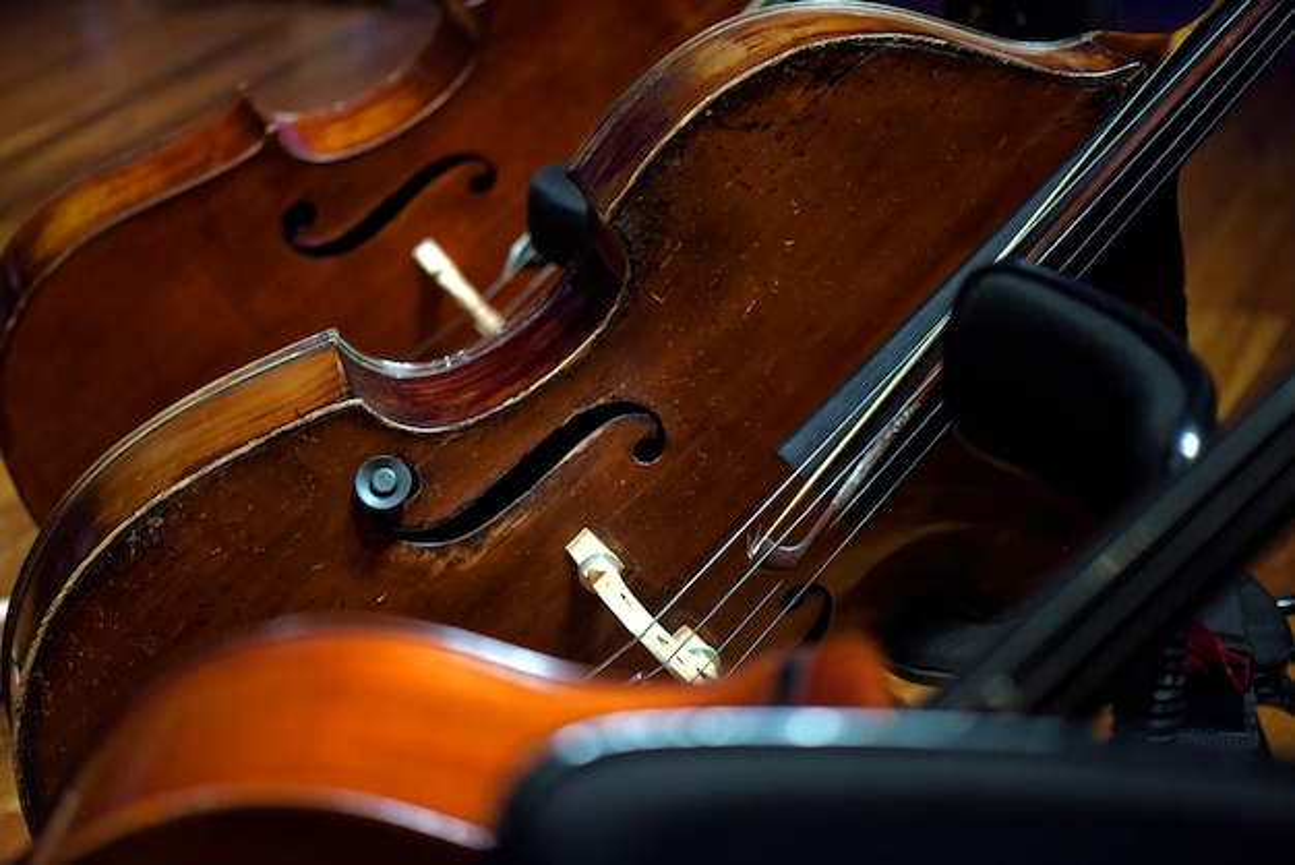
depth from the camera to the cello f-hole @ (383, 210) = 67.6 in
